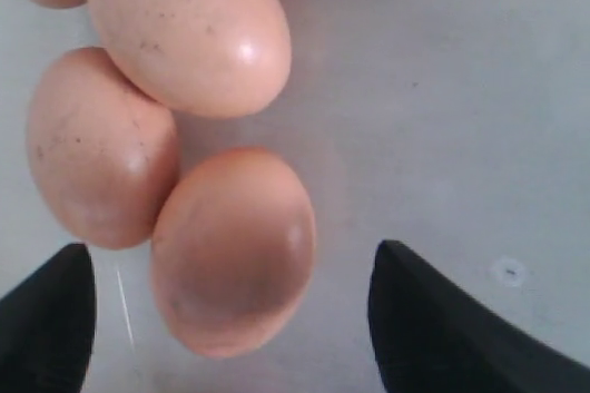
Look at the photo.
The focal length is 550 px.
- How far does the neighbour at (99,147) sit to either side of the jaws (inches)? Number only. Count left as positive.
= 1.3
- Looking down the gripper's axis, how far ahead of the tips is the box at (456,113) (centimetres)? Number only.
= 3.8
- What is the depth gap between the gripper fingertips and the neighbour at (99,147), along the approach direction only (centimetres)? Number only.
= 3.1
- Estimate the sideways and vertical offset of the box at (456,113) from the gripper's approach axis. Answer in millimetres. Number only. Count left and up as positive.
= [-61, 26]
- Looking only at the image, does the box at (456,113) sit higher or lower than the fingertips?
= higher
